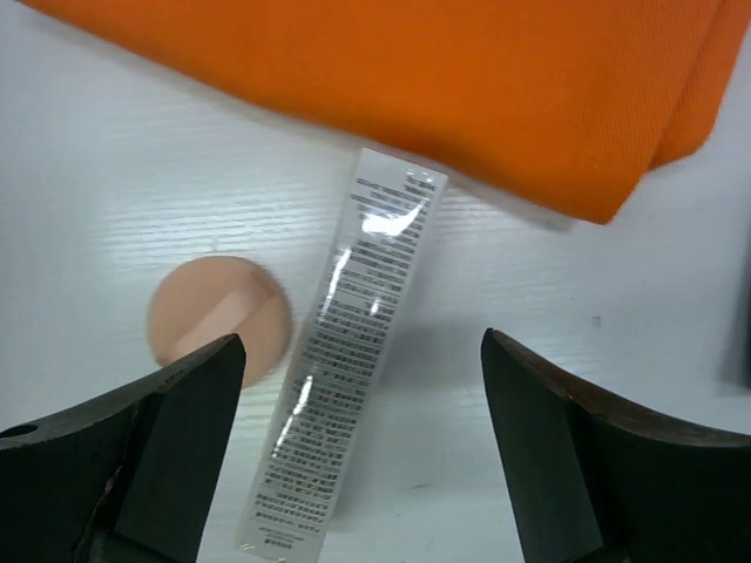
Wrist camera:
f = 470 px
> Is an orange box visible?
No.
